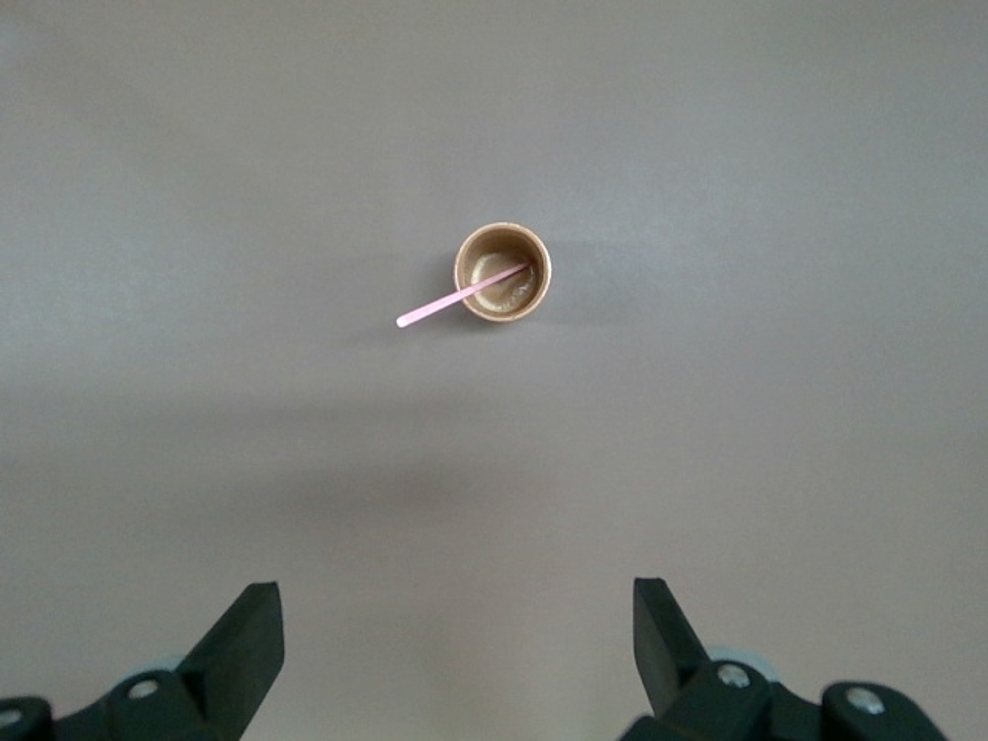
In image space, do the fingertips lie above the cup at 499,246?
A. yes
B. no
B
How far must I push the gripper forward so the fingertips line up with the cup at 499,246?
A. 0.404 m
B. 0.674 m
A
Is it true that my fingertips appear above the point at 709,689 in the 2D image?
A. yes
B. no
A
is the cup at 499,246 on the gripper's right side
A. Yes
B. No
A
